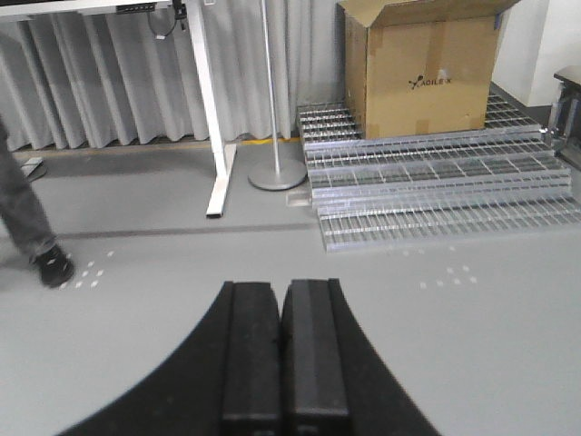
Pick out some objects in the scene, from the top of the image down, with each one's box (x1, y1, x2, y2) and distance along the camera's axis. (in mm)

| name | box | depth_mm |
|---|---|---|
| cardboard box | [340, 0, 518, 138] | 1675 |
| gray curtain | [0, 0, 343, 150] | 2226 |
| metal pole stand | [249, 0, 307, 191] | 2010 |
| white table | [0, 0, 236, 217] | 1987 |
| metal grating step | [299, 93, 541, 149] | 2027 |
| metal grating step | [305, 133, 555, 176] | 1812 |
| metal grating step | [310, 154, 569, 194] | 1717 |
| metal grating step | [312, 173, 571, 215] | 1681 |
| metal grating step | [320, 197, 581, 251] | 1647 |

